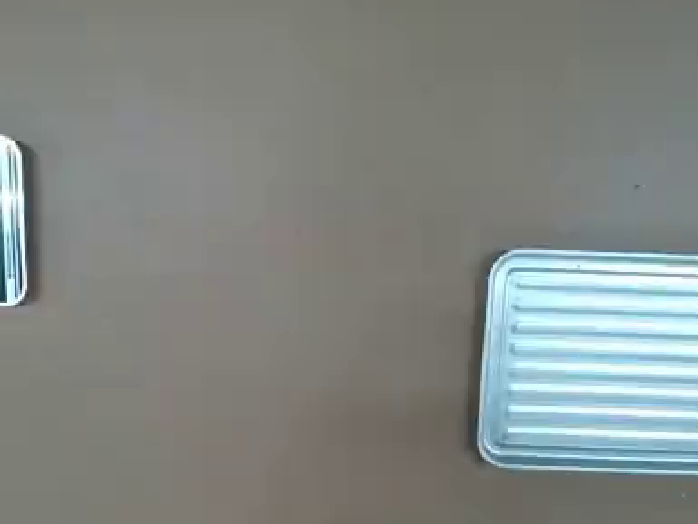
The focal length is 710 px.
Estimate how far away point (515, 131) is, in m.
0.61
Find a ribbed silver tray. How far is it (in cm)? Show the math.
Position in the image: (626, 361)
Opposite edges: (624, 470), (632, 254)
Apparent size = √((632 - 624)² + (470 - 254)²) = 216 px
Actual size ≈ 19.7 cm
Distance = focal length × actual size / apparent size = 710 × 19.7 / 216 = 64.8 cm
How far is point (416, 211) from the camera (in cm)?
62.1
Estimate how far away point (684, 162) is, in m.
0.61
